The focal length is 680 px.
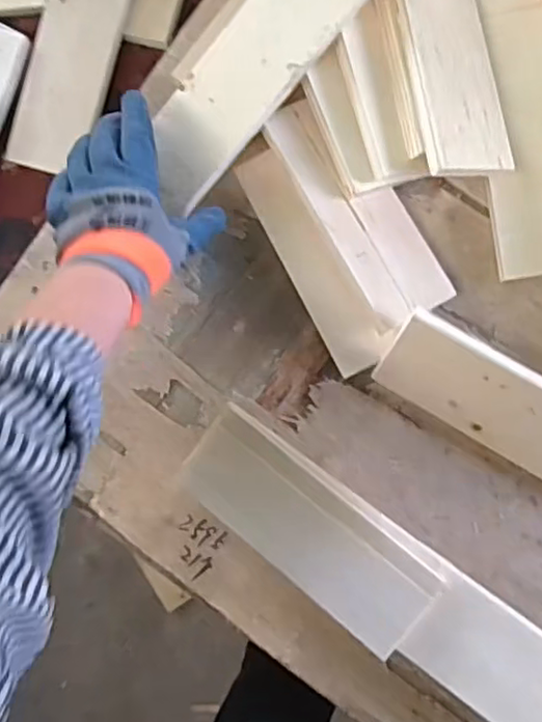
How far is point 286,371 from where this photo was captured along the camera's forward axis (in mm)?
559

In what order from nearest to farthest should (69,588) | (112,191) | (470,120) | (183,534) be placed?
(112,191) < (470,120) < (183,534) < (69,588)

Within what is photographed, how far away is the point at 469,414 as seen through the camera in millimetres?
514

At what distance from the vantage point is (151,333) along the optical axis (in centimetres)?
56.9

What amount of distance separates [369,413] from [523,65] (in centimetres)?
30.3

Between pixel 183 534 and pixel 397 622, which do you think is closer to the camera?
pixel 397 622

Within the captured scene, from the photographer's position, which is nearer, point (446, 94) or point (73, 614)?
point (446, 94)

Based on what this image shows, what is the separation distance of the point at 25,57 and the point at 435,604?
554mm

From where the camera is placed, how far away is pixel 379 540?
1.612 feet

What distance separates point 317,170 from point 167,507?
303 mm

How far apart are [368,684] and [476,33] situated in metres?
0.52

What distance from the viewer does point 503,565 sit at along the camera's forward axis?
537 mm

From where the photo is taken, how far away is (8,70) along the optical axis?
0.57 m

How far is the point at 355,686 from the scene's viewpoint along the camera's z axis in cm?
54.6

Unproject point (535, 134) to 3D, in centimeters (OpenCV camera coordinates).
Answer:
(20.6, -17.8, 53.4)

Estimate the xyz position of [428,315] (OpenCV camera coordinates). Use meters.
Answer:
(0.114, -0.033, 0.495)

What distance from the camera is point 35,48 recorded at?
1.875ft

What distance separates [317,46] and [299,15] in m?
0.03

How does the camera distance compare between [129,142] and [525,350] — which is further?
[525,350]

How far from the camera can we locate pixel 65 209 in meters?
0.47

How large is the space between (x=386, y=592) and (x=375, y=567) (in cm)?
1.8

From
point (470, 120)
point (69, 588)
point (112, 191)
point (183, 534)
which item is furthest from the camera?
point (69, 588)

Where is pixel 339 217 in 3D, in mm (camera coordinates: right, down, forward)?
(53, -113, 527)
